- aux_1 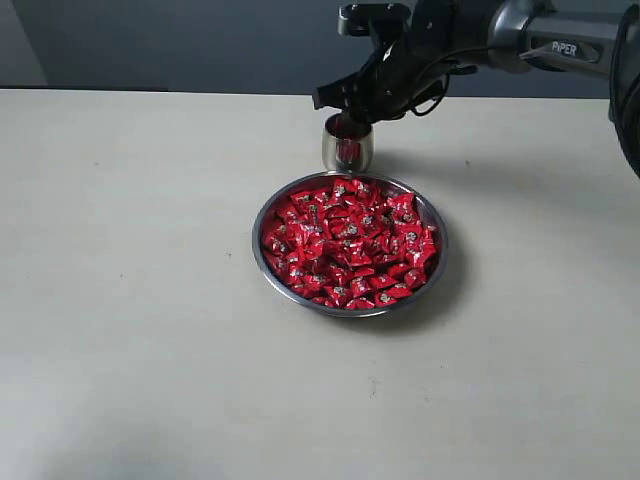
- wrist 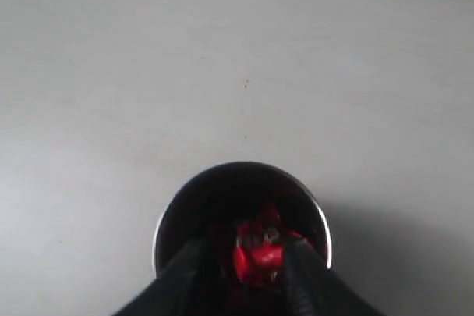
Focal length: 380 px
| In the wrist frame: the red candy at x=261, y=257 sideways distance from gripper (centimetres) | 0.7 to the right |
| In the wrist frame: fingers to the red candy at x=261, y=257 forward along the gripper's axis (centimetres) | 3.7 |
